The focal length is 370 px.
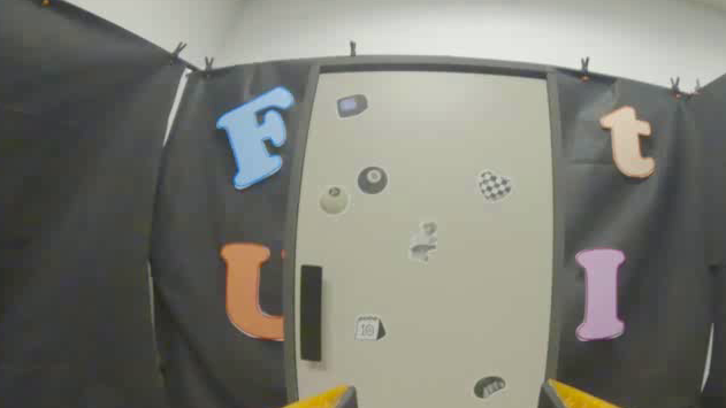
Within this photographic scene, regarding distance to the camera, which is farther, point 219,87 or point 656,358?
point 219,87

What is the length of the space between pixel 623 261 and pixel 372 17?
1508 mm

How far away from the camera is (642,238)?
2.396ft

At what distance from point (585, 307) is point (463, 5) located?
147.8cm

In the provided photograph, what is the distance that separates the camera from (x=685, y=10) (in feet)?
3.494

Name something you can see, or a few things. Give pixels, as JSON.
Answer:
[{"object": "shoe cabinet", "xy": [428, 286]}]

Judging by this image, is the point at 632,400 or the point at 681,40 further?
the point at 681,40

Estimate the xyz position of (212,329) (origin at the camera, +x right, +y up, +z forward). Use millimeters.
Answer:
(-422, -363, 885)

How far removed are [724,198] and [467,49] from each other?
1103mm

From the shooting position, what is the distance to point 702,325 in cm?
62.6

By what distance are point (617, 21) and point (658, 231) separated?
1202mm

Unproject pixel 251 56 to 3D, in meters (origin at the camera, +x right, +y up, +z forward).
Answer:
(-0.587, 0.840, 1.648)

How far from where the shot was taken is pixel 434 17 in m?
1.405

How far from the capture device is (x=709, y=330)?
613 millimetres

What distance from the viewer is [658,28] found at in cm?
110.7

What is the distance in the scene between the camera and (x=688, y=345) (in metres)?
0.626

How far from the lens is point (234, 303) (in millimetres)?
900
